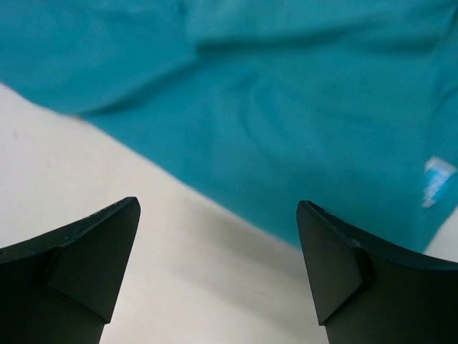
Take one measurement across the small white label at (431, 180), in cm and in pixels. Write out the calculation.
Actual size ≈ 2.4 cm
Opposite edges: (423, 195), (444, 160)
Size in the image = √((444 - 423)² + (195 - 160)²) = 41 px
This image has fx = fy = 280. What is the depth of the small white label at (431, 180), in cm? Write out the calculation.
Depth = focal length × actual size / size in the image = 280 × 2.4 / 41 = 16.4 cm
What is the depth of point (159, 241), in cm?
25.1
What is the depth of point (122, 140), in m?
0.247
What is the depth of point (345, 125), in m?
0.183
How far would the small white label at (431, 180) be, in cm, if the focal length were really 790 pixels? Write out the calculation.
Depth = focal length × actual size / size in the image = 790 × 2.4 / 41 = 46.2 cm
